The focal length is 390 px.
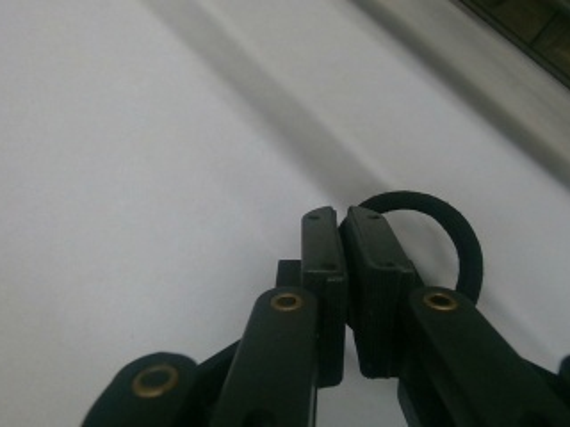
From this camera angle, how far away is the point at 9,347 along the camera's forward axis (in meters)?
0.118

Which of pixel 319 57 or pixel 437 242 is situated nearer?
pixel 437 242

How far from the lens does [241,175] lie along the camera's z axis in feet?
0.461

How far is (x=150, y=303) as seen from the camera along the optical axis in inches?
4.88

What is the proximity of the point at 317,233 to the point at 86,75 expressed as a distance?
0.396 ft

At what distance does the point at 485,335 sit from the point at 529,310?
8.5 centimetres

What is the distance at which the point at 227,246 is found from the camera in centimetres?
13.1

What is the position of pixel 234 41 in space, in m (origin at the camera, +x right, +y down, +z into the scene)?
(-0.021, -0.072, 0.162)

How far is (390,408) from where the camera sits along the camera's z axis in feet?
0.377

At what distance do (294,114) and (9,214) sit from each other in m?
0.105

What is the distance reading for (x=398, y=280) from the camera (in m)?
0.073

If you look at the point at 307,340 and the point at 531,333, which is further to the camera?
the point at 531,333

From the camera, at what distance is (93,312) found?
0.122m

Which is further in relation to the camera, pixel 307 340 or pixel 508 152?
pixel 508 152

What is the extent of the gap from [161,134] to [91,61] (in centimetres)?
4.5

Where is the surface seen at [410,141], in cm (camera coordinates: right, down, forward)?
(4.9, -2.8, 14.8)

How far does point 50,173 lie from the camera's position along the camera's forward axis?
13.8 centimetres
